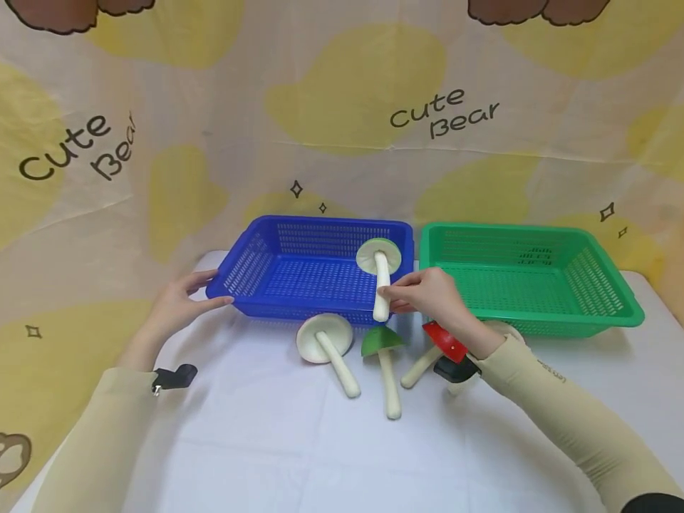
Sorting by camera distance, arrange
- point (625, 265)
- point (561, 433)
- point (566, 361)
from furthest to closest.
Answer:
point (625, 265) → point (566, 361) → point (561, 433)

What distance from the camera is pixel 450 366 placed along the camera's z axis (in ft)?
1.369

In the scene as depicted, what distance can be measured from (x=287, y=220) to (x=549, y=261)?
1.942 feet

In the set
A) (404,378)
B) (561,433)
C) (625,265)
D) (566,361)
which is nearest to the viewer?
(561,433)

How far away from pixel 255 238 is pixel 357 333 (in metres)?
0.321

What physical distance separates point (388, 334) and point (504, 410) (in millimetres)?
220

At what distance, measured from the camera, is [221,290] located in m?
0.614

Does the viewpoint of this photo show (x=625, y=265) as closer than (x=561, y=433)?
No

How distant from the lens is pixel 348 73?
0.537 m

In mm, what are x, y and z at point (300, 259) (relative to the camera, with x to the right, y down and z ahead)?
(-95, 7, 801)

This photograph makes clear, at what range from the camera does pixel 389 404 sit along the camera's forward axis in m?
0.500

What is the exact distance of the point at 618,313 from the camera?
0.508m

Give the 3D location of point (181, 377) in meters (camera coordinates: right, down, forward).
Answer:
(-0.223, 0.189, 0.501)

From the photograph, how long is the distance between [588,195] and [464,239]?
0.256m

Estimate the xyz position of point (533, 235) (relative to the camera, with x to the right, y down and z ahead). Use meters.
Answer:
(0.406, -0.049, 0.675)

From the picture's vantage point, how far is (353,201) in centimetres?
72.1

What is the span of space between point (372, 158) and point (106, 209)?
44.0 cm

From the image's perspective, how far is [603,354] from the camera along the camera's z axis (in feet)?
1.886

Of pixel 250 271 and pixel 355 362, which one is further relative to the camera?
pixel 250 271

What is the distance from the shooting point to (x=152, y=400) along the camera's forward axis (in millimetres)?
449

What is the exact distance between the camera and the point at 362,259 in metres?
0.540

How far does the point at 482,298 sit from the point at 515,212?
0.212 m
